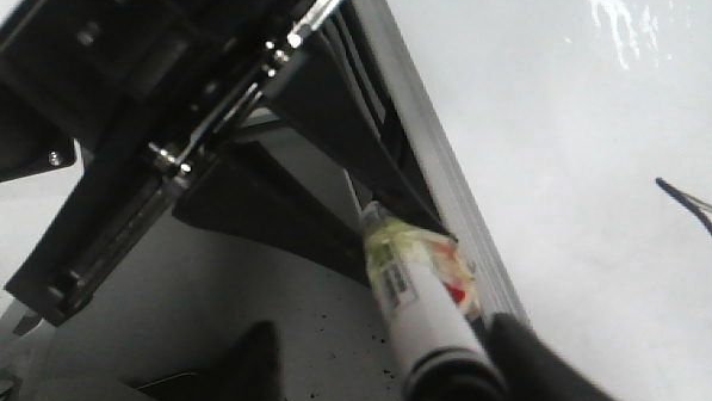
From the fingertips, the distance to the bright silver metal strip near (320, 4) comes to 0.090 m.
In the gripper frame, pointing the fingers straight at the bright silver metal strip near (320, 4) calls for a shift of 0.017 m left and 0.066 m up.
